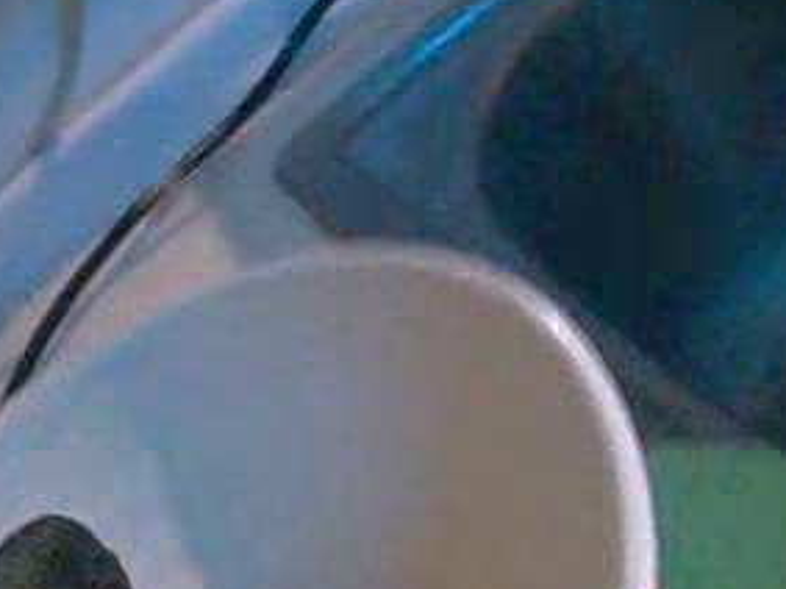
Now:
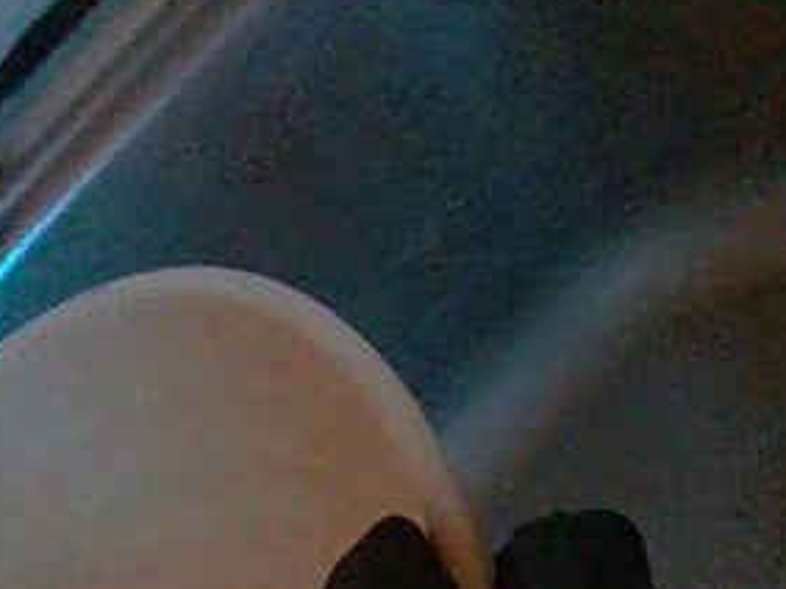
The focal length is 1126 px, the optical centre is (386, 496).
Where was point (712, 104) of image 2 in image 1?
out of view
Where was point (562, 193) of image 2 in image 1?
out of view
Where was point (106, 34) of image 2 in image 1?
out of view
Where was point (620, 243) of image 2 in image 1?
out of view
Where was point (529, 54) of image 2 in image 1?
out of view
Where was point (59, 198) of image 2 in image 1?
out of view
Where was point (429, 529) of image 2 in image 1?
on the gripper
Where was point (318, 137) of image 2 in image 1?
out of view
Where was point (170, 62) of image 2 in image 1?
out of view
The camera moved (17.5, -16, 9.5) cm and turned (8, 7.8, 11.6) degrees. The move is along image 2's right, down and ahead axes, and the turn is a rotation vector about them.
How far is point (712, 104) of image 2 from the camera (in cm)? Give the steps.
Same point in image 1: out of view, so can't triangulate
Estimated depth ≈ 37.0 cm
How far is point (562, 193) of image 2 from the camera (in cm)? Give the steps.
Same point in image 1: out of view, so can't triangulate
Estimated depth ≈ 38.7 cm
